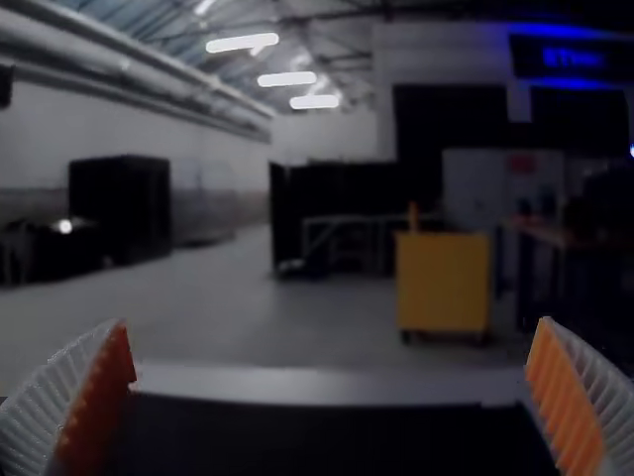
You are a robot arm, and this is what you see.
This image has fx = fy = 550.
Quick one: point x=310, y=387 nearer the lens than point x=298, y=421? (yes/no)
No

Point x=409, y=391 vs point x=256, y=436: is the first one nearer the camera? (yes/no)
No

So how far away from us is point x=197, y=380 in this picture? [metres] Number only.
1.178

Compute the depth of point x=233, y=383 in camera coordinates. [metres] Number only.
1.163

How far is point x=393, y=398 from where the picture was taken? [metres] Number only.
1.056

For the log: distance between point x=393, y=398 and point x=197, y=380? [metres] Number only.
0.443

